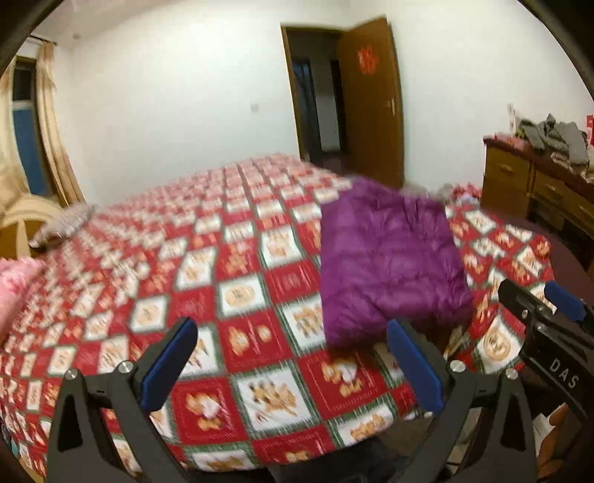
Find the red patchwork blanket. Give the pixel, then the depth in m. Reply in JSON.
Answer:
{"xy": [238, 297], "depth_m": 0.385}

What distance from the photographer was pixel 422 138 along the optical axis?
187.9 cm

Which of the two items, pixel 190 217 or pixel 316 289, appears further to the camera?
pixel 190 217

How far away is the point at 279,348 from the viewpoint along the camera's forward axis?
29.5cm

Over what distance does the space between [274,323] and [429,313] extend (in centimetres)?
21.5

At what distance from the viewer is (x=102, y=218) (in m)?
1.084

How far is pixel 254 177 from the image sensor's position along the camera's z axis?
101.3 centimetres

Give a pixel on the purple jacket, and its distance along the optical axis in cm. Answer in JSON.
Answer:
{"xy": [390, 260], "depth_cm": 29.0}

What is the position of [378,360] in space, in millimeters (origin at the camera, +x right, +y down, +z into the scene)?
(110, 132, 258)

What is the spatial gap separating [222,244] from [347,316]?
38.7 centimetres

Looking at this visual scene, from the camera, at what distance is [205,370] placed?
272 millimetres

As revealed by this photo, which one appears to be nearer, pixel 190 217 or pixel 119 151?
pixel 190 217

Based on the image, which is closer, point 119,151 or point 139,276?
point 139,276

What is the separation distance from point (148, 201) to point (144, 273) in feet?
2.625

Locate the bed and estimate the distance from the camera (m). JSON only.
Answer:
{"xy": [208, 282], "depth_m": 0.431}

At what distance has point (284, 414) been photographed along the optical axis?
0.716 feet

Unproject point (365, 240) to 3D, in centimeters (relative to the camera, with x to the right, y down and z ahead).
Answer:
(10.6, -2.3, 32.4)

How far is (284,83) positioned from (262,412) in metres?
2.614

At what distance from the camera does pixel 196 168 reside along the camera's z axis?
7.038 feet

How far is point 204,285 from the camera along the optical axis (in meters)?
0.426
